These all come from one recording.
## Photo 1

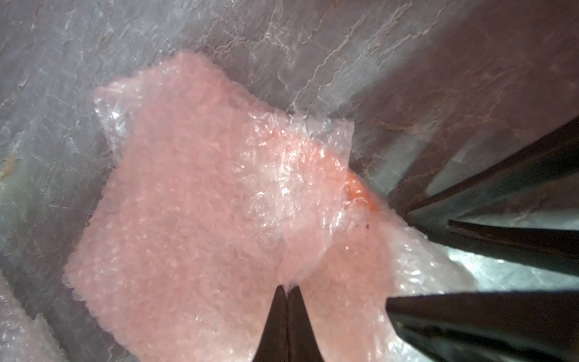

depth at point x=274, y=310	3.0 inches.
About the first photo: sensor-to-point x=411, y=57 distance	4.2 inches.
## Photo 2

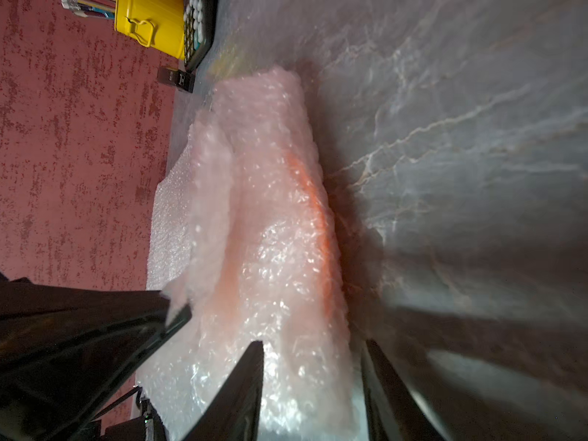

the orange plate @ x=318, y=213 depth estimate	4.6 inches.
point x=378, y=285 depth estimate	4.2 inches.
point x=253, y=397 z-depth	3.2 inches.
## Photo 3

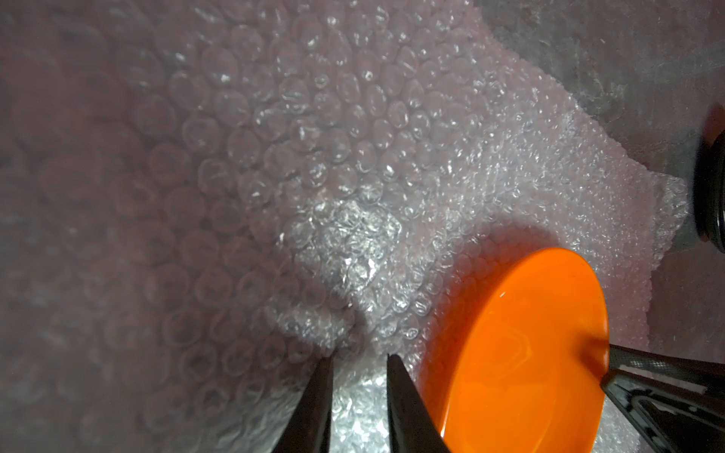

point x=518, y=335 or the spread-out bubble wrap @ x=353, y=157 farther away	Point x=518, y=335.
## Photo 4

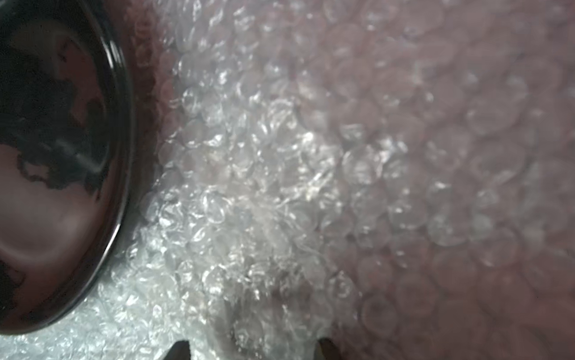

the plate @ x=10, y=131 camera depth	4.9 inches.
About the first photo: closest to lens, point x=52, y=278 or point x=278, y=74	Point x=278, y=74.
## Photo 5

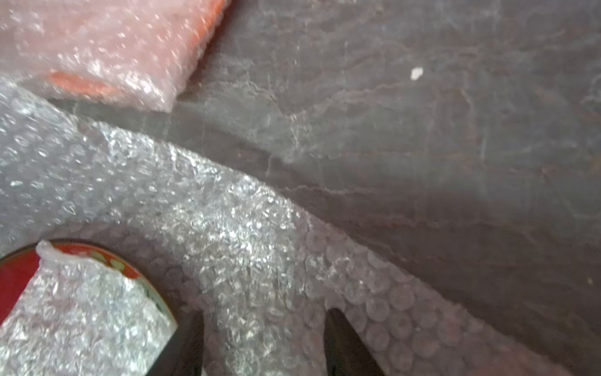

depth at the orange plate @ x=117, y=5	5.5 inches.
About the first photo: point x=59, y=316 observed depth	6.3 inches.
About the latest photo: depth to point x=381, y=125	6.4 inches.
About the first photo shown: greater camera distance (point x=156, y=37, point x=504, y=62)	Point x=156, y=37.
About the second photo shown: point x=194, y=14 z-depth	14.9 inches.
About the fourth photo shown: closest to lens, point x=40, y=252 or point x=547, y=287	Point x=547, y=287.
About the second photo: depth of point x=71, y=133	22.2 inches.
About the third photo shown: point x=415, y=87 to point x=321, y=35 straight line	1.7 inches.
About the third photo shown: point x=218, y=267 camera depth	3.1 inches.
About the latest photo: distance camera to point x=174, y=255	5.9 inches.
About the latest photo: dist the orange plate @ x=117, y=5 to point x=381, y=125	6.1 inches.
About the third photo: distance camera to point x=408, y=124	4.3 inches.
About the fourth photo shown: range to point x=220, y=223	4.2 inches.
